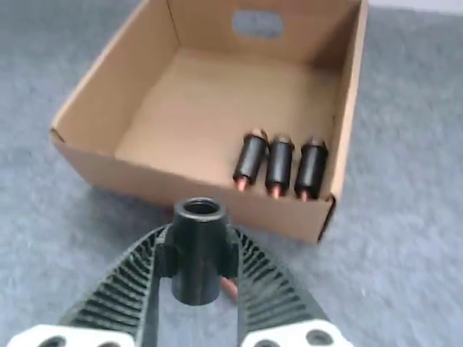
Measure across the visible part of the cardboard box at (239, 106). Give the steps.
True size ≈ 18.1 cm
Edge pixels: (80, 82), (350, 123)
Size in pixels = √((350 - 80)² + (123 - 82)²) = 273 px
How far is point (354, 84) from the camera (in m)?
0.206
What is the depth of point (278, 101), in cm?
30.0
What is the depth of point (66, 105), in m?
0.214
